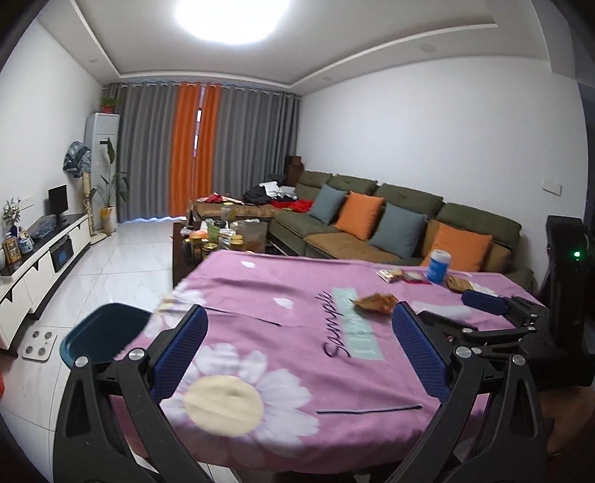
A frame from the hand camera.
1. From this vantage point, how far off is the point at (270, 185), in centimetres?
Approximately 318.5 cm.
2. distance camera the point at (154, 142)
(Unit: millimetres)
Approximately 2829 mm.
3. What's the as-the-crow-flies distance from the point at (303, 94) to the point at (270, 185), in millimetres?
Approximately 1955 mm.
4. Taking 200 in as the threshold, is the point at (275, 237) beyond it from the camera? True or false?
False.
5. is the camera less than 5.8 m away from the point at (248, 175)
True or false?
True.
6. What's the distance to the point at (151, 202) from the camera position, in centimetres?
Approximately 310.3 cm.
